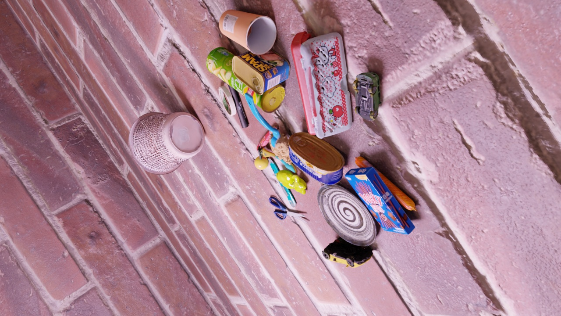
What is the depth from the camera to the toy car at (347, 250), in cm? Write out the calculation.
Edge pixels: (326, 246), (369, 260)
Actual size across the line of sight ≈ 11.3 cm
Size in pixels = √((369 − 326)² + (260 − 246)²) = 45 px
Focal length ≈ 400 px
Depth = focal length × actual size / size in pixels = 400 × 11.3 / 45 = 100.4 cm
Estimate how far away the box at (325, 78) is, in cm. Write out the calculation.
Edge pixels: (305, 31), (323, 138)
Actual size across the line of sight ≈ 20.7 cm
Size in pixels = √((323 − 305)² + (138 − 31)²) = 109 px
Depth = focal length × actual size / size in pixels = 400 × 20.7 / 109 = 76.0 cm
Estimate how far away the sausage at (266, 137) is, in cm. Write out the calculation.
Edge pixels: (274, 126), (259, 149)
Actual size across the line of sight ≈ 7.5 cm
Size in pixels = √((274 − 259)² + (149 − 126)²) = 27 px
Depth = focal length × actual size / size in pixels = 400 × 7.5 / 27 = 111.1 cm
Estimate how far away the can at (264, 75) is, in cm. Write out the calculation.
Edge pixels: (232, 70), (290, 70)
Actual size across the line of sight ≈ 12.6 cm
Size in pixels = 290 − 232 = 58 px
Depth = focal length × actual size / size in pixels = 400 × 12.6 / 58 = 86.9 cm
